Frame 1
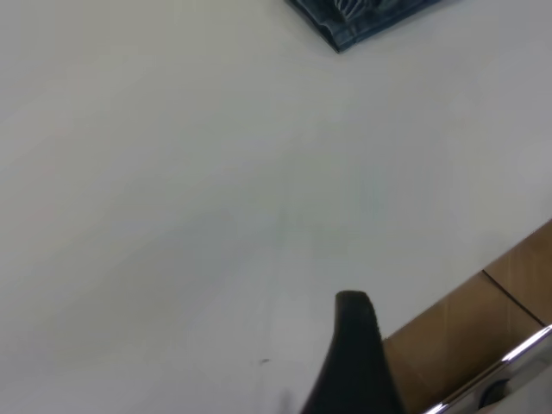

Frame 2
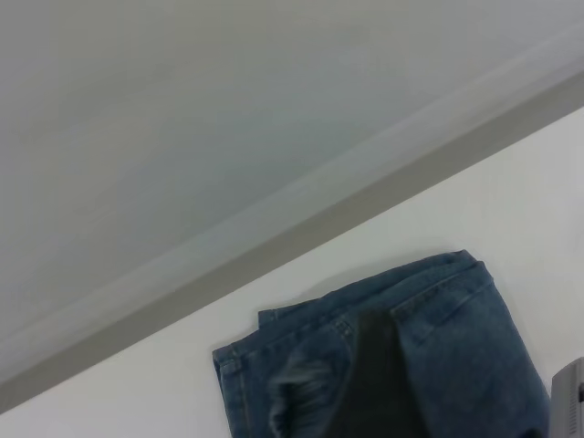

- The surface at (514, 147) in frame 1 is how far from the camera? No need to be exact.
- 44 centimetres.
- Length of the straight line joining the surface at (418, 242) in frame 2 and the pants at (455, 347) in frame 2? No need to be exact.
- 11 centimetres.
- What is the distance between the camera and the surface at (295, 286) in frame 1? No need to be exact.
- 40 centimetres.
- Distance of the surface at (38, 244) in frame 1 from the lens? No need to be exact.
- 41 centimetres.
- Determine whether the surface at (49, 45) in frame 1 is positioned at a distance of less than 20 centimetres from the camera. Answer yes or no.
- No.
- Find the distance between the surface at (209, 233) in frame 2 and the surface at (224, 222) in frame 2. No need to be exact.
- 2 centimetres.
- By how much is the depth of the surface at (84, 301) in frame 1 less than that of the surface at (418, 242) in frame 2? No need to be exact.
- 17 centimetres.
